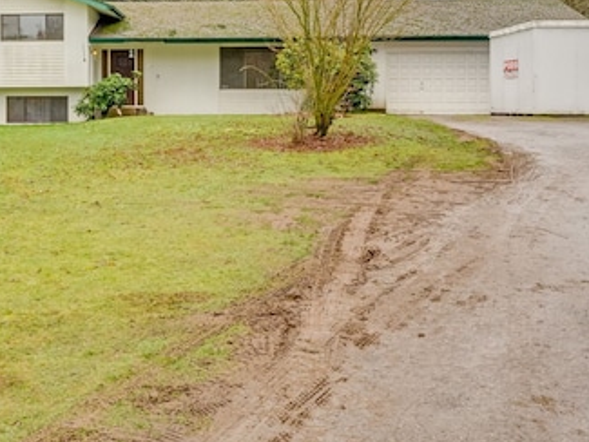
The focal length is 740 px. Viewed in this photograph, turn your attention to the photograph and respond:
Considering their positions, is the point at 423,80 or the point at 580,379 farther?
the point at 423,80

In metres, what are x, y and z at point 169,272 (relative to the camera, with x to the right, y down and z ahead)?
(-0.98, 0.40, 5.80)

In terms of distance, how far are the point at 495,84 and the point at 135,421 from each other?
19.2 m

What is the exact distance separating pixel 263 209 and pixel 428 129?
741cm

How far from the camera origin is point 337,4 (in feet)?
40.4

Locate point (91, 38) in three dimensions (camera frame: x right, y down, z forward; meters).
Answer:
(-5.75, -5.16, 20.23)

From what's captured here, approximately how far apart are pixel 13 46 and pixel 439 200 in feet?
50.3

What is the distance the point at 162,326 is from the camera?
15.1 ft

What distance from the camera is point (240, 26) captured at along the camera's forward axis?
2165 cm

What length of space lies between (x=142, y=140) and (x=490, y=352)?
9.65m

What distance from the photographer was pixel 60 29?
19.9 metres

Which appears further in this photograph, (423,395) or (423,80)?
(423,80)

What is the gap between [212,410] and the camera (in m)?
3.56

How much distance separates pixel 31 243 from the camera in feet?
21.9

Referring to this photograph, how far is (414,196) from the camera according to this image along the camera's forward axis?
8.89 metres

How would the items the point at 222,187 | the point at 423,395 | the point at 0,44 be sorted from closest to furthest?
1. the point at 423,395
2. the point at 222,187
3. the point at 0,44

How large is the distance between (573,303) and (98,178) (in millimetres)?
6571

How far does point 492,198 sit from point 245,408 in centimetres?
589

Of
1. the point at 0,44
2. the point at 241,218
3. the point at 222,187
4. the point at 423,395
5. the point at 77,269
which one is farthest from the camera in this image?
the point at 0,44

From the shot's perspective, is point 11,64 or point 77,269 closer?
point 77,269

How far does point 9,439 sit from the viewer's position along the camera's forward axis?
3.22 meters

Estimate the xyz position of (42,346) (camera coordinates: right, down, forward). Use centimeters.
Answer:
(-147, 73, 429)

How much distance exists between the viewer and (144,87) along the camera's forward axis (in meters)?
21.6
